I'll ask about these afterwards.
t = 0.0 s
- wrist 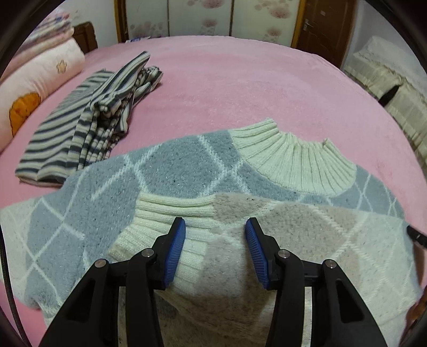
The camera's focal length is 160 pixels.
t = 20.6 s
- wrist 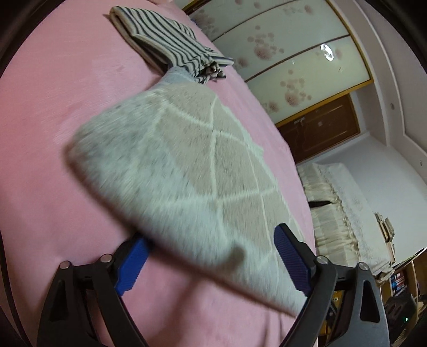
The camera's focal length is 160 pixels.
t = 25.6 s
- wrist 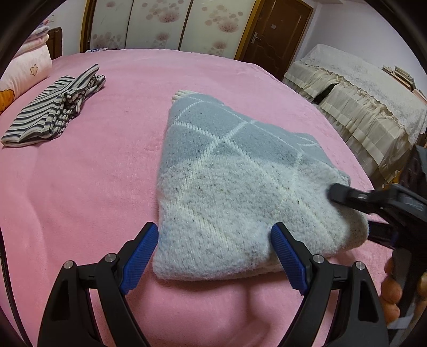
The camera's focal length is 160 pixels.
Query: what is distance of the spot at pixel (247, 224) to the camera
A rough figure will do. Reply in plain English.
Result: I'd say 0.11 m.
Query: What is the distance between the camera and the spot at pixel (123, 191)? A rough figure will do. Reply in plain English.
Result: That's 0.16 m.
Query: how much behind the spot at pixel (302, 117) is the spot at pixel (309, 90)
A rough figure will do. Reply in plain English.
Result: It's 0.66 m deeper.
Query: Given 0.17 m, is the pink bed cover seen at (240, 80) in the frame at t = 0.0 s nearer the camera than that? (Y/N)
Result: N
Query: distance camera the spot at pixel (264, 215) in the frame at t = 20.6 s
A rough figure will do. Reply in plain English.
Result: About 0.17 m from the camera.
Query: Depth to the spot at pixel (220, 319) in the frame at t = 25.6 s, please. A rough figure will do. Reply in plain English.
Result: Its depth is about 0.10 m.
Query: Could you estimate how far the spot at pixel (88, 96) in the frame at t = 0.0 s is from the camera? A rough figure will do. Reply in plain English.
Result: Somewhere near 0.17 m.
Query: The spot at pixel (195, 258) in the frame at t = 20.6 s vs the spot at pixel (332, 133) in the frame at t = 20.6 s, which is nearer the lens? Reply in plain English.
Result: The nearer one is the spot at pixel (195, 258) in the frame at t = 20.6 s.
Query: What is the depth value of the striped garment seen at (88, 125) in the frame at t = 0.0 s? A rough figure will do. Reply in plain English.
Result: The camera is 0.15 m from the striped garment seen at (88, 125) in the frame at t = 0.0 s.
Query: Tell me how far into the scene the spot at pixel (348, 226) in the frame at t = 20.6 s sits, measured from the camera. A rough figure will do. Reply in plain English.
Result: Somewhere near 1.04 m.
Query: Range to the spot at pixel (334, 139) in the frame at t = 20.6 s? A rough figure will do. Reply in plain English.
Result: It's roughly 2.41 m from the lens.
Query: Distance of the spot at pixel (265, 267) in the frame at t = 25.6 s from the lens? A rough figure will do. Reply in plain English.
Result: Close to 0.11 m.
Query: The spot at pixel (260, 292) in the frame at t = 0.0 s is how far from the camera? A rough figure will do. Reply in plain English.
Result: I'd estimate 0.09 m.
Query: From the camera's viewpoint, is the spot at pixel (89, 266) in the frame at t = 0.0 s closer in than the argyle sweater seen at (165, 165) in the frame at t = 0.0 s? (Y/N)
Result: Y
